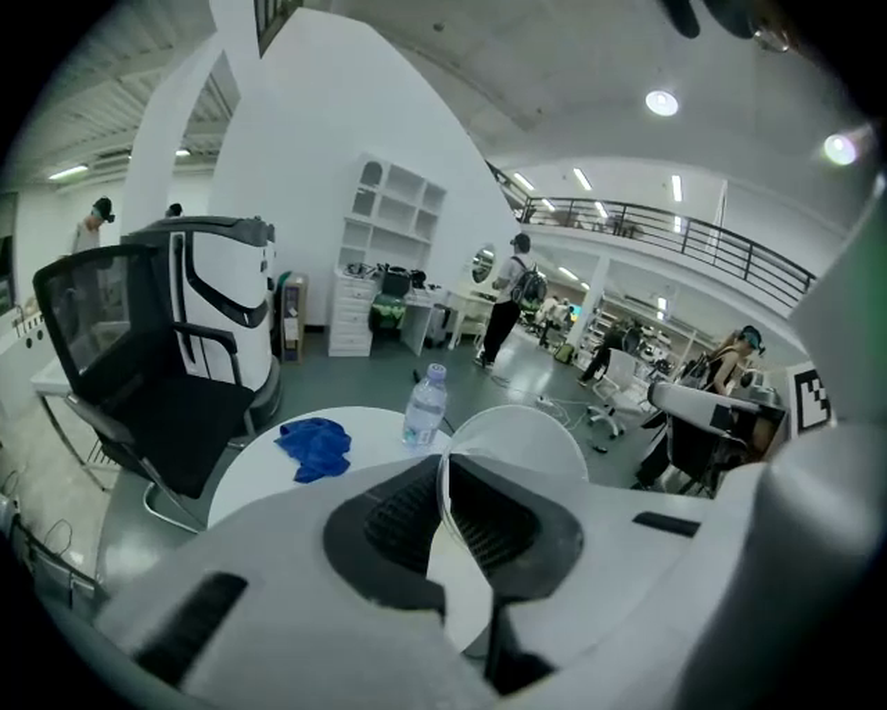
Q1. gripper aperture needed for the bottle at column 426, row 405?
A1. 6.3 cm

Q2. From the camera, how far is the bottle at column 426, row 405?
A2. 34.9 cm

